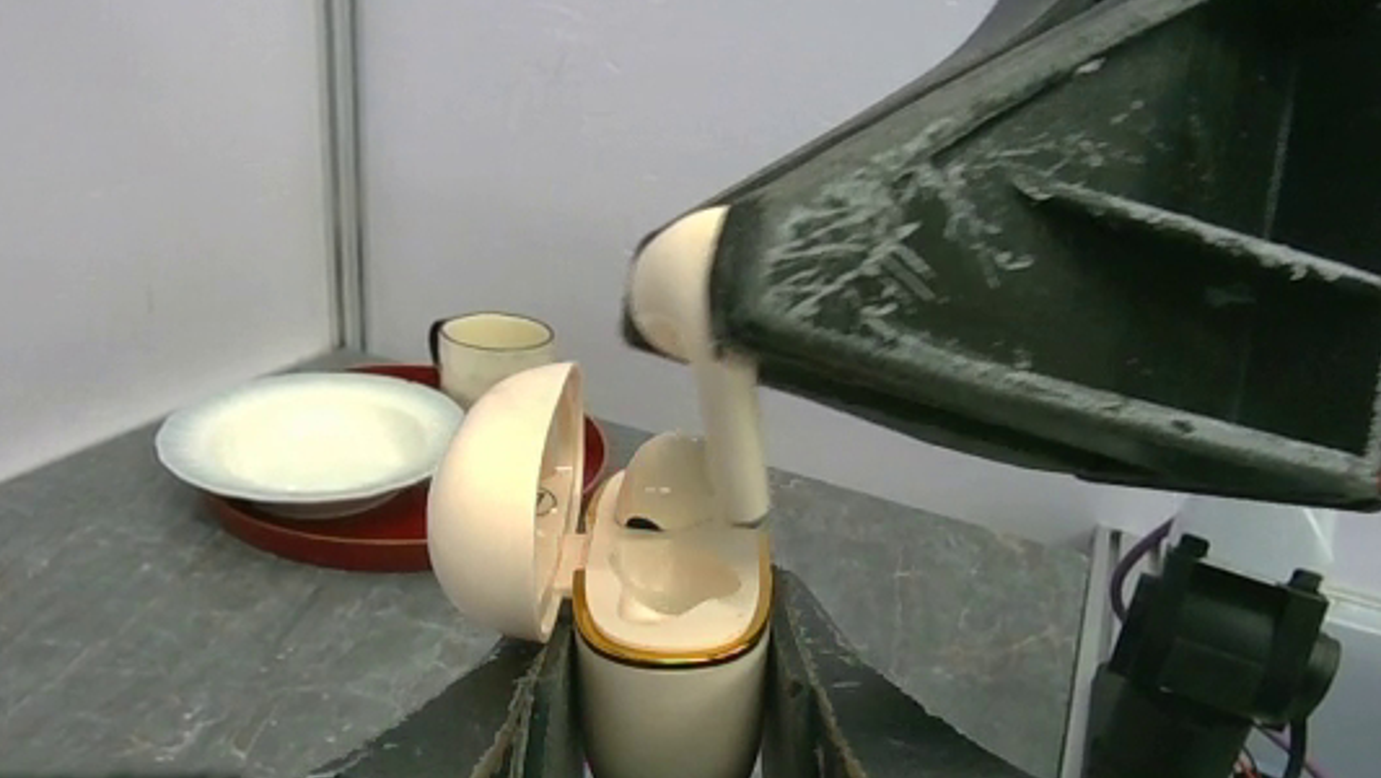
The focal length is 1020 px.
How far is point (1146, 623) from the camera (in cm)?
46.3
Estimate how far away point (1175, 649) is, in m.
0.452
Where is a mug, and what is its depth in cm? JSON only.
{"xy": [483, 348], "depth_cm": 76.7}
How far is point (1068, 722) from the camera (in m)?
0.585
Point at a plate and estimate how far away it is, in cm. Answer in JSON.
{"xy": [304, 442], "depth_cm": 74.7}
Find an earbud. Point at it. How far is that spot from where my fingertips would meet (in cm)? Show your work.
Where the fingertips would meet: pixel (679, 599), depth ≈ 14.9 cm
Earbud: pixel (672, 265), depth ≈ 9.8 cm
Ahead = object depth - fingertip depth = 9.8 - 14.9 = -5.1 cm
Right of the fingertips ≈ 0.0 cm
Down from the fingertips ≈ -3.9 cm
Straight-line distance = √(ahead² + right² + down²) = √((-5.1)² + 0.0² + (-3.9)²) = 6.4 cm
